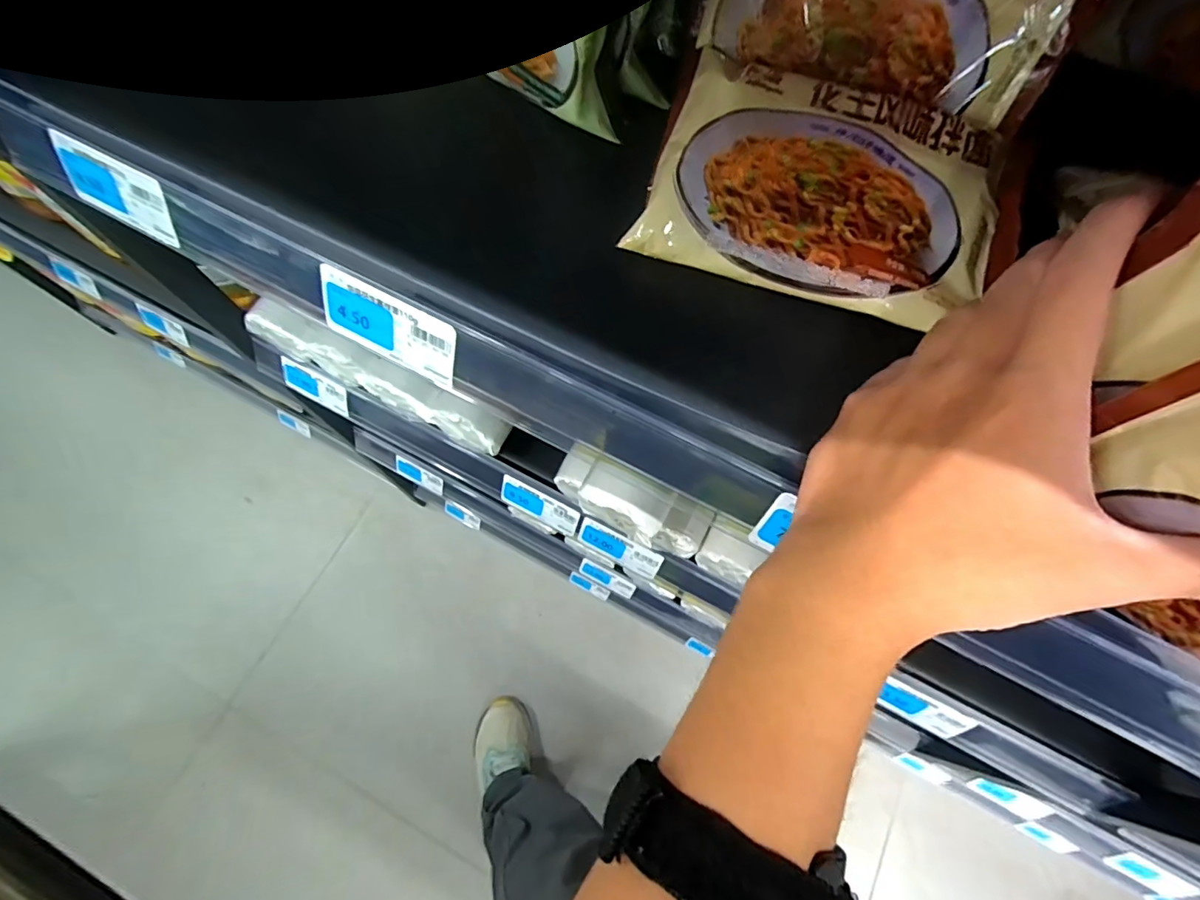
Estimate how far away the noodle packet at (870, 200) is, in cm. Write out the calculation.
Opposite edges: (662, 146), (991, 237)
Physical span ≈ 16.0 cm
Apparent span = √((991 - 662)² + (237 - 146)²) = 341 px
Focal length ≈ 520 px
Distance = focal length · physical span / apparent span = 520 · 16.0 / 341 = 24.4 cm
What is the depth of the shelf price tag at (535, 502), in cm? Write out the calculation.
Opposite edges: (501, 487), (577, 526)
Physical span ≈ 8.0 cm
Apparent span = √((577 - 501)² + (526 - 487)²) = 85 px
Distance = focal length · physical span / apparent span = 520 · 8.0 / 85 = 48.9 cm
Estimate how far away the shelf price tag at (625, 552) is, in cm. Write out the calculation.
Opposite edges: (579, 529), (659, 570)
Physical span ≈ 8.3 cm
Apparent span = √((659 - 579)² + (570 - 529)²) = 90 px
Distance = focal length · physical span / apparent span = 520 · 8.3 / 90 = 48.0 cm
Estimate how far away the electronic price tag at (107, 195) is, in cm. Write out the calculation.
Opposite edges: (48, 129), (180, 248)
Physical span ≈ 10.0 cm
Apparent span = √((180 - 48)² + (248 - 129)²) = 178 px
Distance = focal length · physical span / apparent span = 520 · 10.0 / 178 = 29.2 cm
